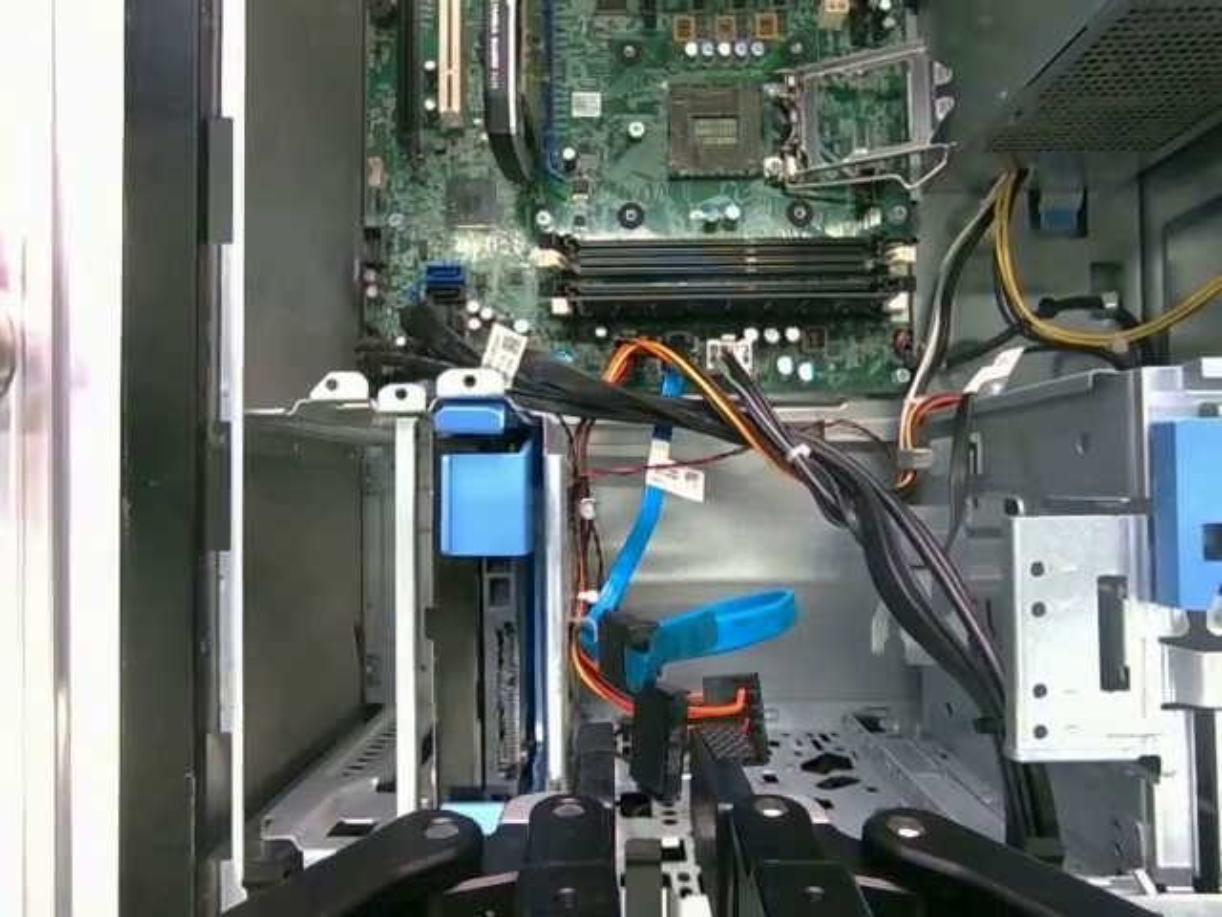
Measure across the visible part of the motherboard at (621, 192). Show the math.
Real size ~ 24.2 cm
Endpoints: (367, 186), (913, 199)
Size in pixels = sqrt((913 - 367)**2 + (199 - 186)**2) = 546 px
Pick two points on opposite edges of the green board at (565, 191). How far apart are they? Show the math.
Real size ~ 24.1 cm
Endpoints: (367, 187), (909, 200)
Size in pixels = sqrt((909 - 367)**2 + (200 - 187)**2) = 542 px
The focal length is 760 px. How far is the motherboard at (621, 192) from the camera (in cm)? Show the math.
Depth = focal length * real size / size in pixels = 760 * 24.2 / 546 = 33.7 cm
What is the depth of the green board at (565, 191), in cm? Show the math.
Depth = focal length * real size / size in pixels = 760 * 24.1 / 542 = 33.8 cm
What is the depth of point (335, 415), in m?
0.219
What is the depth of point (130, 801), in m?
0.178
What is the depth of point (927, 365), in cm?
32.2
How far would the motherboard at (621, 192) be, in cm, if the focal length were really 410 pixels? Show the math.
Depth = focal length * real size / size in pixels = 410 * 24.2 / 546 = 18.2 cm
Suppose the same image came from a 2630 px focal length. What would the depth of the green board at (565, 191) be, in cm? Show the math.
Depth = focal length * real size / size in pixels = 2630 * 24.1 / 542 = 116.9 cm
